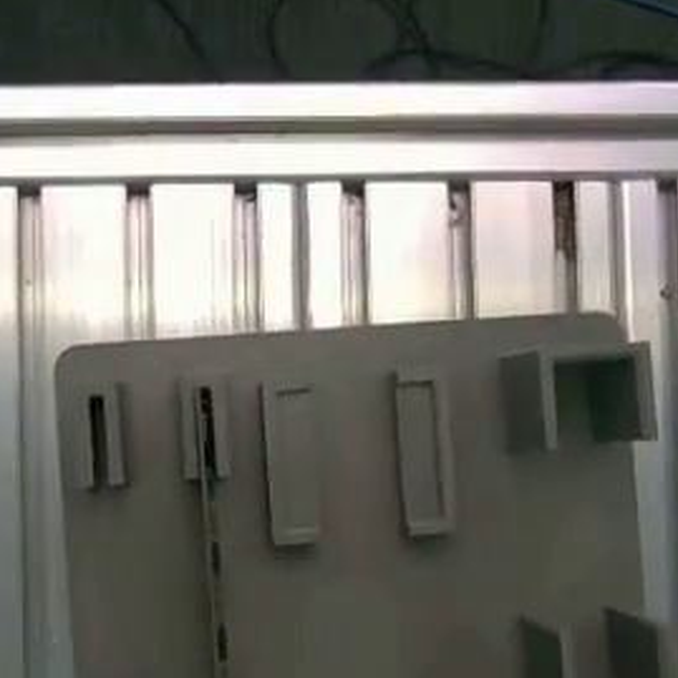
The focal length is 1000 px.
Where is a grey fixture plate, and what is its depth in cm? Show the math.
Location: (422, 482)
Edges: (73, 625), (642, 589)
Size in the image = √((642 − 73)² + (625 − 589)²) = 570 px
Actual size ≈ 20.5 cm
Depth = focal length × actual size ÷ size in the image = 1000 × 20.5 ÷ 570 = 36.0 cm
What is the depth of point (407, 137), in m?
0.373
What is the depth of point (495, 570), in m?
0.359
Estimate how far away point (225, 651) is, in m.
0.352
